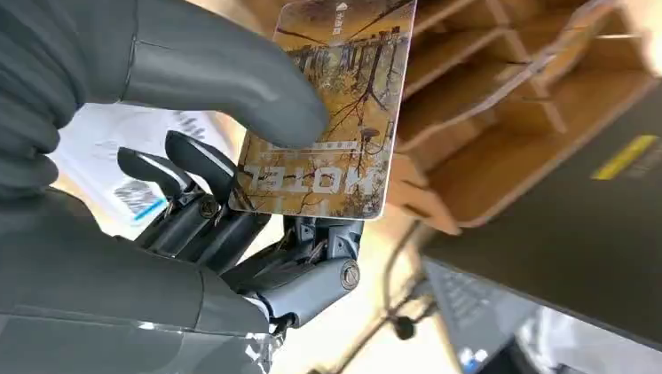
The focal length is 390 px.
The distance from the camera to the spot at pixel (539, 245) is 0.303 meters.
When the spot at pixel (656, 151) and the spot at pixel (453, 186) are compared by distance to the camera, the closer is the spot at pixel (453, 186).
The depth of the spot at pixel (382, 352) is 0.429 meters.
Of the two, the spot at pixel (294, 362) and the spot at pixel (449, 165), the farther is the spot at pixel (294, 362).
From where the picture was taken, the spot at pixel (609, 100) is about 0.264 meters away.
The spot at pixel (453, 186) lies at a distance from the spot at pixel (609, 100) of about 0.125 meters.
